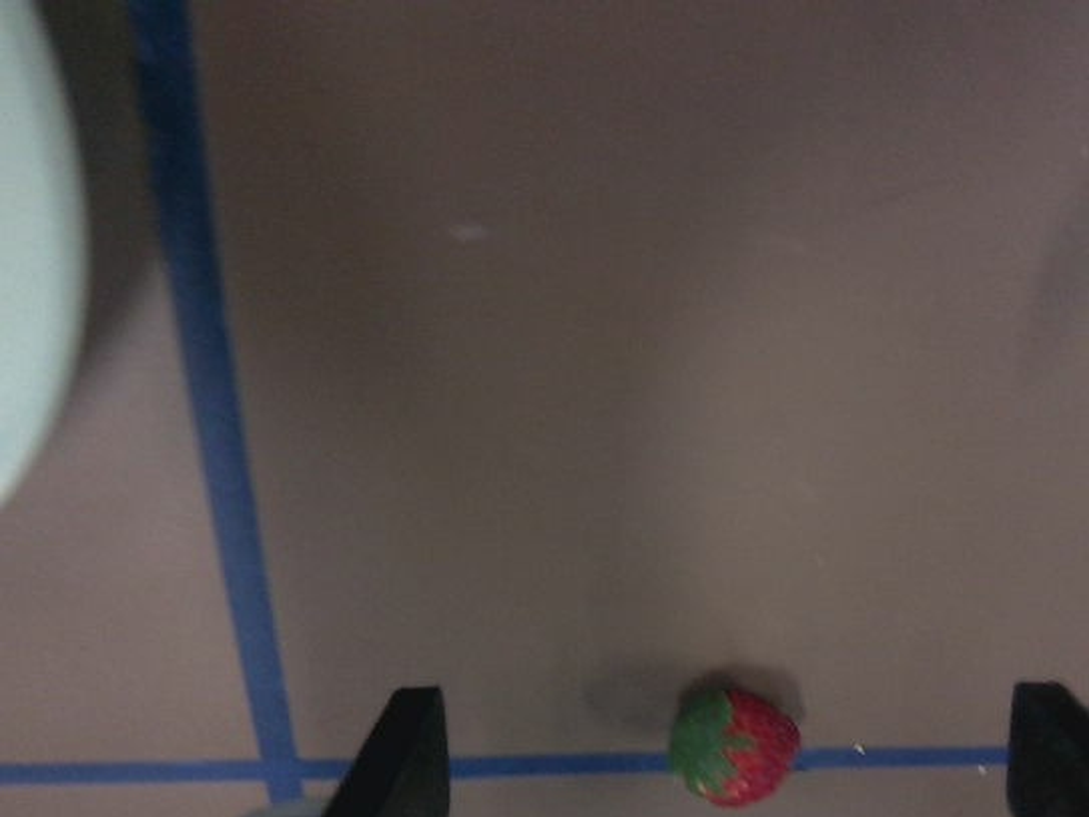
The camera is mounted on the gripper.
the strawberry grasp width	3.1 centimetres.
